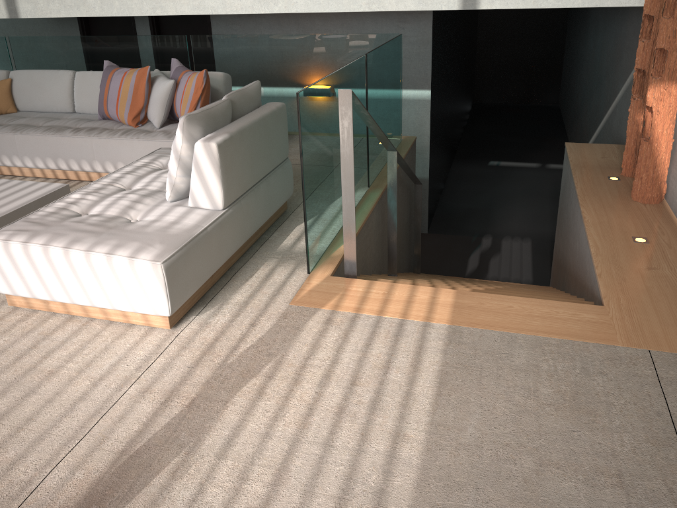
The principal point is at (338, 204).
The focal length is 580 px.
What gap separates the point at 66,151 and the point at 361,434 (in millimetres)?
3616

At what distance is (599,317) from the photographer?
8.74 ft

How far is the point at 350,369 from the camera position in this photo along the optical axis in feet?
7.81

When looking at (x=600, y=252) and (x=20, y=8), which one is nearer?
(x=600, y=252)

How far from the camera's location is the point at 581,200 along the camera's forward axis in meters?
4.00

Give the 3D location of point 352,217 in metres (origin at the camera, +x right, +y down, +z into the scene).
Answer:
(0.07, 0.06, 3.07)

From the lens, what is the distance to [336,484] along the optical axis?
1848mm

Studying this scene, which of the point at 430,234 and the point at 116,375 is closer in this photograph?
the point at 116,375

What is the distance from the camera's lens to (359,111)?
125 inches

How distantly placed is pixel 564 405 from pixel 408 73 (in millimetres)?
4895

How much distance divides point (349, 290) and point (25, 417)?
150cm

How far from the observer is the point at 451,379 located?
90.6 inches

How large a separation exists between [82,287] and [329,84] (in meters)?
1.63

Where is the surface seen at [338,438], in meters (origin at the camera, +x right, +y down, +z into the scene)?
(0.00, 0.81, 2.03)

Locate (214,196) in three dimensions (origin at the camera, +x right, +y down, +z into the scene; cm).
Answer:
(-64, -5, 301)

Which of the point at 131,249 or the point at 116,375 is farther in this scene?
the point at 131,249

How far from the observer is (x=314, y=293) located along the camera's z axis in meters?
2.96

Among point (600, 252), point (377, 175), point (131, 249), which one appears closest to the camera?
point (131, 249)

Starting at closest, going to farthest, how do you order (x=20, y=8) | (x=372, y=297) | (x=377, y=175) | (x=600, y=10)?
(x=372, y=297), (x=377, y=175), (x=20, y=8), (x=600, y=10)

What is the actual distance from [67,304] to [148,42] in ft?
12.8

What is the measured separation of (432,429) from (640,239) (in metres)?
2.04

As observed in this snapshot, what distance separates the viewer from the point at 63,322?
2.79 m

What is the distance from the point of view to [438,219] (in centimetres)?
753
